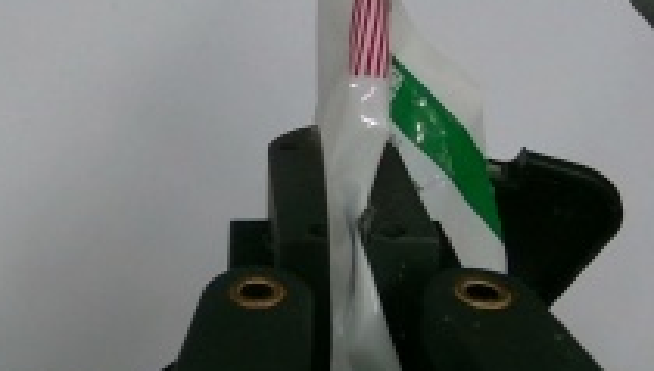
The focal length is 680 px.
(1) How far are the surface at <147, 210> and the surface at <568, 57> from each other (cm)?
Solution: roughly 24.2 cm
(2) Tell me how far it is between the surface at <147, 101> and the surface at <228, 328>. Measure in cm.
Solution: roughly 28.9 cm
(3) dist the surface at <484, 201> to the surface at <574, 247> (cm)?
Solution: roughly 6.8 cm
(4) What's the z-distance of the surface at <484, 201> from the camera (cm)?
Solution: roughly 12.3 cm
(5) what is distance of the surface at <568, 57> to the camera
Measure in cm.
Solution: roughly 38.2 cm
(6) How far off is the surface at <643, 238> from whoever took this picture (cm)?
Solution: roughly 34.3 cm
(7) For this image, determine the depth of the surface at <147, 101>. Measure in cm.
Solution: roughly 33.9 cm
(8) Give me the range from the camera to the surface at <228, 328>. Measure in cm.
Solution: roughly 6.8 cm
